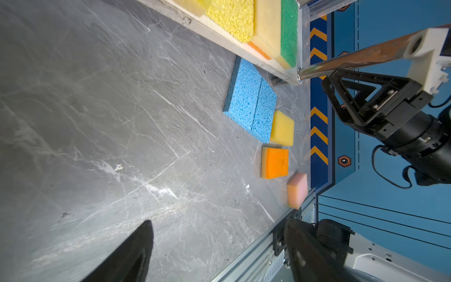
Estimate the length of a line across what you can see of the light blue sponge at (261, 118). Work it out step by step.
True size ≈ 12.6 cm
Edges: (258, 140), (268, 84)
Size in pixels = √((268 − 258)² + (140 − 84)²) = 57 px
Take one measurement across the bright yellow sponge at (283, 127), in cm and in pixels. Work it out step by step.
True size ≈ 7.5 cm
Edges: (281, 144), (285, 115)
Size in pixels = √((285 − 281)² + (144 − 115)²) = 29 px
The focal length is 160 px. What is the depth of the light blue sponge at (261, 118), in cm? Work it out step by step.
Depth = focal length × true size ÷ size in pixels = 160 × 12.6 ÷ 57 = 35.4 cm
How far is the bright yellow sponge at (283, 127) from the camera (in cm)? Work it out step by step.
Depth = focal length × true size ÷ size in pixels = 160 × 7.5 ÷ 29 = 41.4 cm
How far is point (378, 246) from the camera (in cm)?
35.8
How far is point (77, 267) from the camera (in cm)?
14.5
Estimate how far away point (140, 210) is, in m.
0.183
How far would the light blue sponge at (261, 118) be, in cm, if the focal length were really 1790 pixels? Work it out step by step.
Depth = focal length × true size ÷ size in pixels = 1790 × 12.6 ÷ 57 = 395.7 cm
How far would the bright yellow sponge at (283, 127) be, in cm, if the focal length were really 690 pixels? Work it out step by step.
Depth = focal length × true size ÷ size in pixels = 690 × 7.5 ÷ 29 = 178.4 cm
